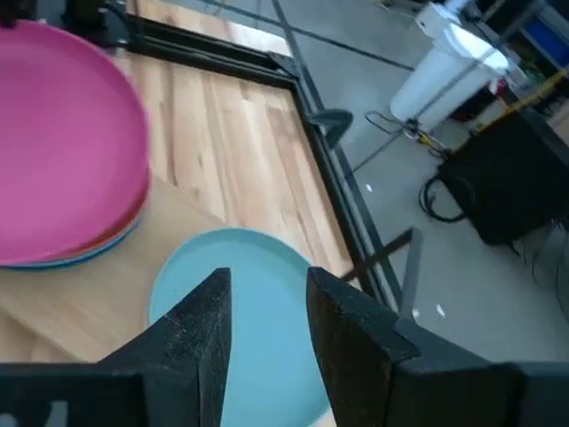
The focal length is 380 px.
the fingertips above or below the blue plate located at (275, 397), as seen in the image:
above
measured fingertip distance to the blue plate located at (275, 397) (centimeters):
24
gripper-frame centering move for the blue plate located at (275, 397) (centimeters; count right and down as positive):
[2, 19]
